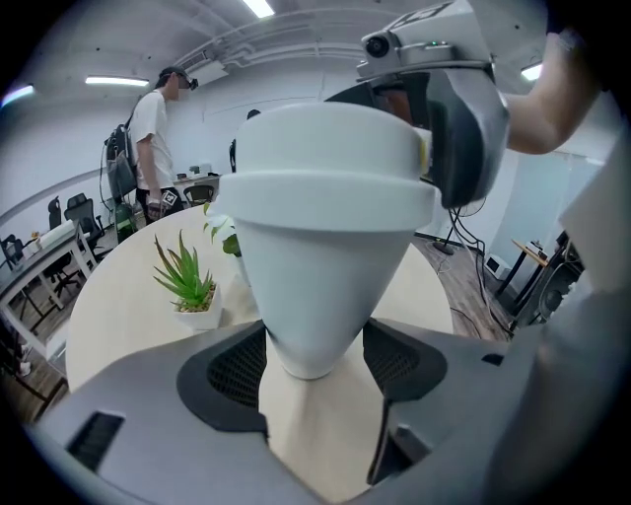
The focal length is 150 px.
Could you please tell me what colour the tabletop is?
Pale cream or beige.

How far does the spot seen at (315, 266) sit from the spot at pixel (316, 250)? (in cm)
Approximately 0.6 cm.

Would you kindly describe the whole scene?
A gripper holds a tapered pot-like object over a round table with small potted plants on it. Around it is an office-like room with chairs, desks and ceiling lights, and a person wearing a cap stands in the background. Part of another person's arm and a second device can be seen at the upper right.

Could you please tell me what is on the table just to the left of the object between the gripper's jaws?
It is a small spiky green plant in a pot.

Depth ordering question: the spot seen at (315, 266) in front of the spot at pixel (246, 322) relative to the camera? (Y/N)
Y.

